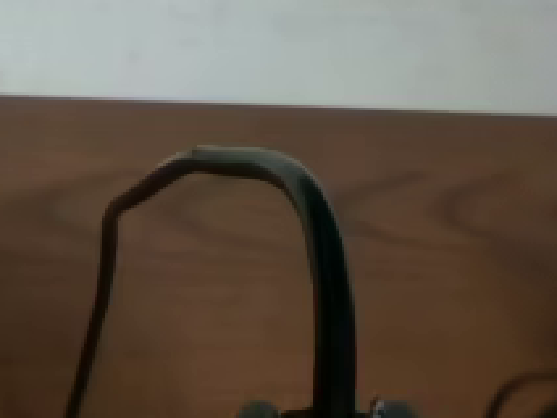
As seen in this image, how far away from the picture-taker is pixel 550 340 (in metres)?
0.587

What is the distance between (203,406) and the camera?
503 mm

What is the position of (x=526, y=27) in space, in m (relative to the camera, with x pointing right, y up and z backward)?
(0.195, 0.143, -0.652)

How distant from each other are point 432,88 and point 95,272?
0.312 metres

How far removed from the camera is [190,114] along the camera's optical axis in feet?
2.134

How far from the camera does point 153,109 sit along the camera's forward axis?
64.4 cm

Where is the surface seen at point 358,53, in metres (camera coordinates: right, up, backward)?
(0.062, 0.119, -0.646)

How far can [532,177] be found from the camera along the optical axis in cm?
69.1

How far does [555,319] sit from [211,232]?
250 mm

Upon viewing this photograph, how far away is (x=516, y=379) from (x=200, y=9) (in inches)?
12.89

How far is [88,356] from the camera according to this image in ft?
1.660

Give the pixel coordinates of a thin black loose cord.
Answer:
(321,277)

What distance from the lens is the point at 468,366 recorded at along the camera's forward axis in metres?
0.560

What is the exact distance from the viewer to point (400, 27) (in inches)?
24.84
